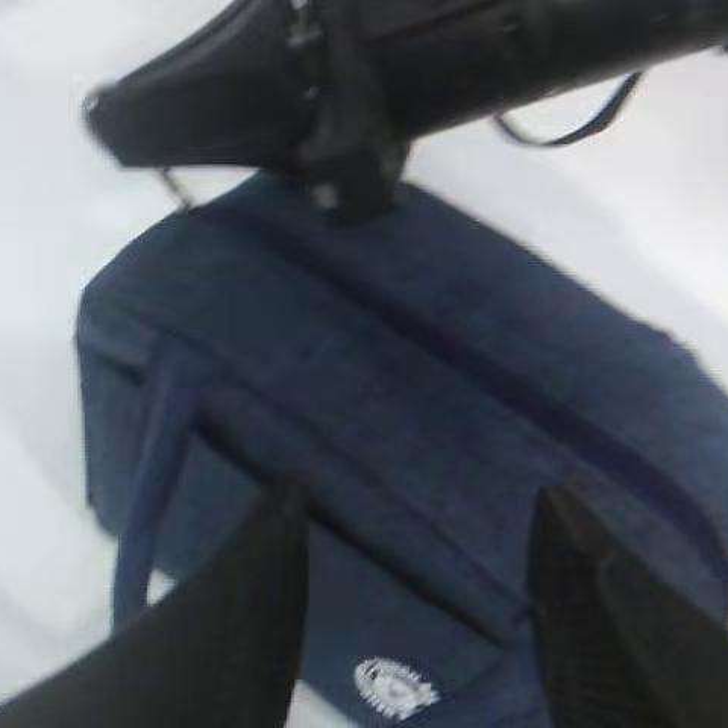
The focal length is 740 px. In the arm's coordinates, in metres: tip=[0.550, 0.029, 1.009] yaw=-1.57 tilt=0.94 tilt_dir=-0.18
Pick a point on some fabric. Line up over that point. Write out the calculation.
Fabric: at (417, 370)
Spot straight below the gripper: (272, 709)
Offset right in the picture ≈ 0.013 m
Offset up in the picture ≈ 0.066 m
Picture right, in the arm's axes = (cos(yaw), sin(yaw)) = (cos(-1.57), sin(-1.57)) = (0.001, -1.000)
Picture up, in the arm's axes = (-sin(yaw), cos(yaw)) = (1.000, 0.001)
Move = offset right × picture right + offset up × picture up = 0.013 × (0.001, -1.000) + 0.066 × (1.000, 0.001) = (0.066, -0.013) m
Goal = tip + move = (0.550, 0.029) + (0.066, -0.013) = (0.616, 0.016) m
Length of the move = √(0.066² + (-0.013)²) = 0.067 m
Lined up before the move (within 0.02 m)? 0.067 ≥ 0.02, so no
